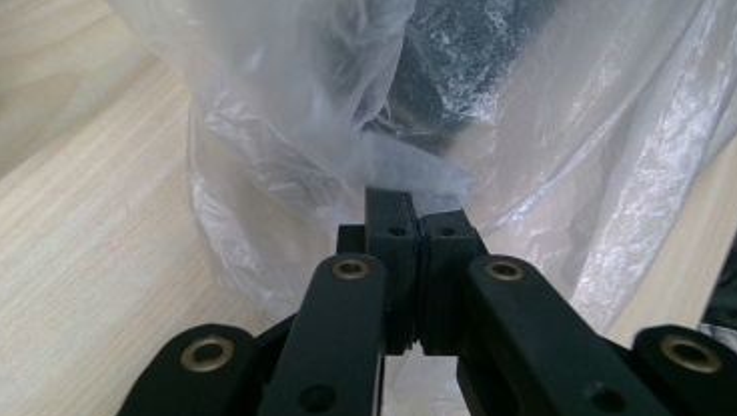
The surface at (x=63, y=9) is at a depth of sixteen centimetres.
Of the surface at (x=241, y=45) and the surface at (x=611, y=211), the one with the larger depth is the surface at (x=611, y=211).
The dark block near (x=469, y=35) is at a depth of fourteen centimetres.
The distance from the camera to the surface at (x=237, y=173) is fifteen centimetres.
The estimated distance from the surface at (x=339, y=213) to the dark block near (x=469, y=35) is seven centimetres.
The depth at the surface at (x=339, y=213) is thirteen centimetres.
The surface at (x=487, y=117) sits fourteen centimetres from the camera.
